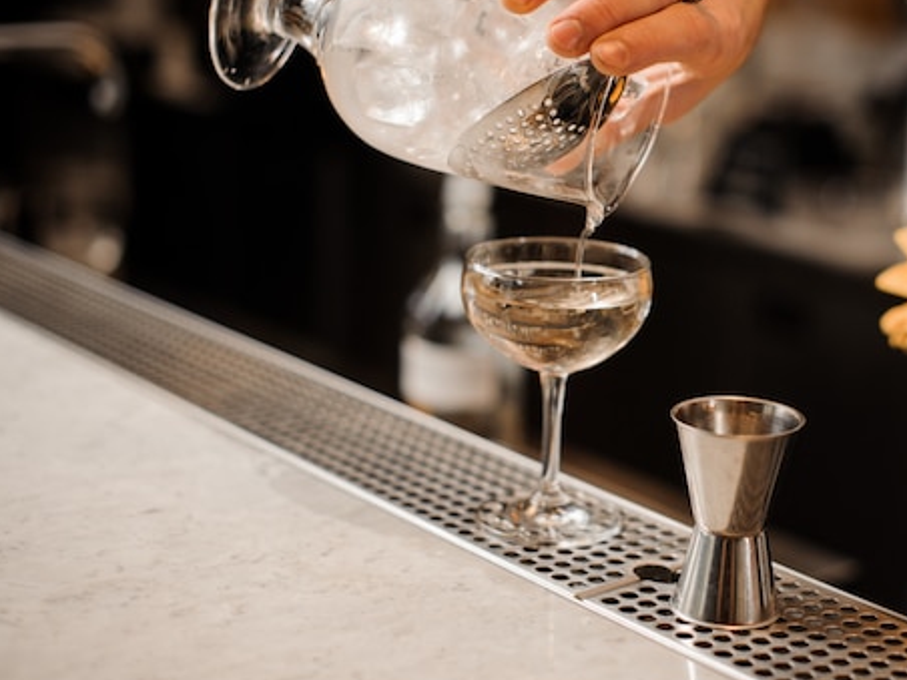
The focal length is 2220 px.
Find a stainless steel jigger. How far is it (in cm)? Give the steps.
Pixel: (731, 506)
Edge pixels: (723, 624), (737, 396)
Size in pixels = sqrt((737 - 723)**2 + (624 - 396)**2) = 228 px
Actual size ~ 9.9 cm
Distance = focal length * actual size / size in pixels = 2220 * 9.9 / 228 = 96.4 cm
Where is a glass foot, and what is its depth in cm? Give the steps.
Pixel: (548, 520)
Edge pixels: (476, 516), (621, 524)
Size in pixels = sqrt((621 - 476)**2 + (524 - 516)**2) = 145 px
Actual size ~ 6.9 cm
Distance = focal length * actual size / size in pixels = 2220 * 6.9 / 145 = 105.6 cm
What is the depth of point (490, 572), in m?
1.00
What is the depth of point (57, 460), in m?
1.10
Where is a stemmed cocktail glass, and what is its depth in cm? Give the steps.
Pixel: (554, 342)
Edge pixels: (546, 542), (558, 237)
Size in pixels = sqrt((558 - 546)**2 + (542 - 237)**2) = 305 px
Actual size ~ 14.2 cm
Distance = focal length * actual size / size in pixels = 2220 * 14.2 / 305 = 103.4 cm
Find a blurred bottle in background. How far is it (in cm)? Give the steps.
Pixel: (450, 335)
Edge pixels: (446, 177), (466, 428)
Size in pixels = sqrt((466 - 446)**2 + (428 - 177)**2) = 252 px
Actual size ~ 16.0 cm
Distance = focal length * actual size / size in pixels = 2220 * 16.0 / 252 = 141.0 cm
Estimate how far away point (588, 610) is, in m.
0.97
